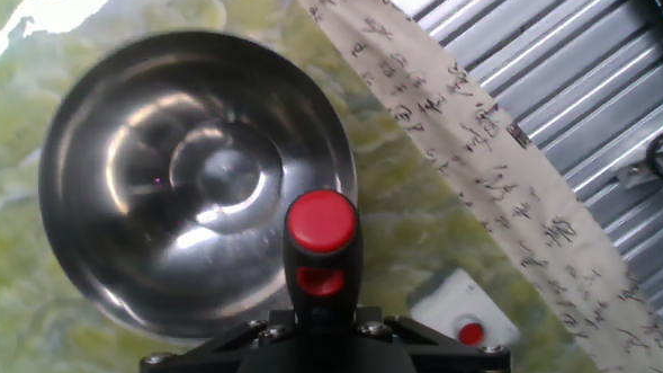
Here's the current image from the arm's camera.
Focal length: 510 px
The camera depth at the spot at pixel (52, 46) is 558 millimetres.
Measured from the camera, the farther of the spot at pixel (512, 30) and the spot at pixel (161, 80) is the spot at pixel (512, 30).
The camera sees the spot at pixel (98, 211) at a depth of 489 millimetres.
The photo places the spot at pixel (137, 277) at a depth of 501 millimetres.
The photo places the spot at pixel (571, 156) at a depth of 573 millimetres.
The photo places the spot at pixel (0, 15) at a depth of 554 millimetres.
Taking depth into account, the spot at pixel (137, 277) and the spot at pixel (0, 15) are 330 millimetres apart.
